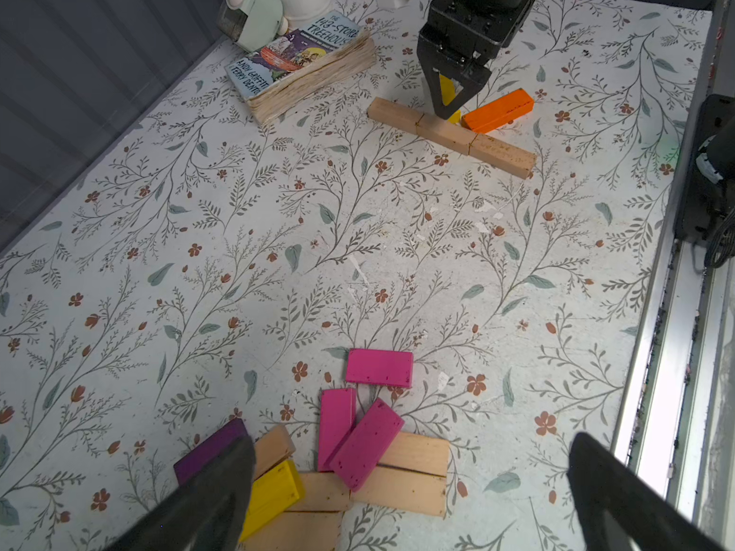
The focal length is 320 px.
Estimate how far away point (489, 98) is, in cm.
42.5
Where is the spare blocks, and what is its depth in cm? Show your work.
Pixel: (380, 368)
Endpoints: (346, 364), (412, 370)
Size in the image = √((412 − 346)² + (370 − 364)²) = 66 px
True size ≈ 6.1 cm
Depth = focal length × true size / size in the image = 320 × 6.1 / 66 = 29.6 cm
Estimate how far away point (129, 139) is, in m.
0.467
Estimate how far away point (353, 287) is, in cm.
33.7
